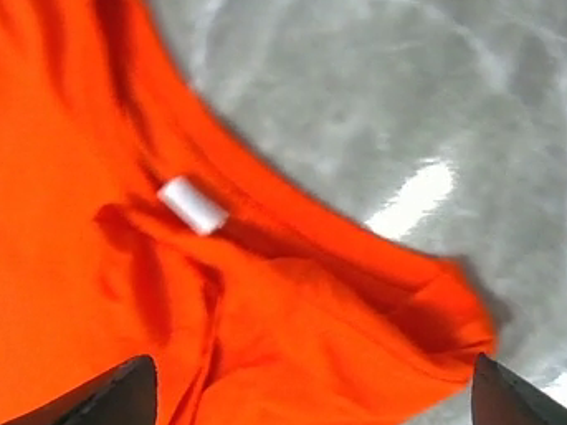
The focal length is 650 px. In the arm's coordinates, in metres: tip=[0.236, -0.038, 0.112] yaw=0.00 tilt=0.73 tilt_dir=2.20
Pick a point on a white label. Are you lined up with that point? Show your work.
White label: at (190, 204)
Where the gripper would land if lowered vertically: (455, 267)
Offset right in the picture ≈ -0.104 m
Offset up in the picture ≈ 0.018 m
Picture right, in the arm's axes = (cos(yaw), sin(yaw)) = (cos(0.00), sin(0.00)) = (1.000, 0.000)
Picture up, in the arm's axes = (-sin(yaw), cos(yaw)) = (0.000, 1.000)
Move = offset right × picture right + offset up × picture up = -0.104 × (1.000, 0.000) + 0.018 × (0.000, 1.000) = (-0.104, 0.018) m
Goal = tip + move = (0.236, -0.038) + (-0.104, 0.018) = (0.132, -0.020) m
Length of the move = √((-0.104)² + 0.018²) = 0.106 m
Lined up (within 0.02 m)? 0.106 ≥ 0.02, so no
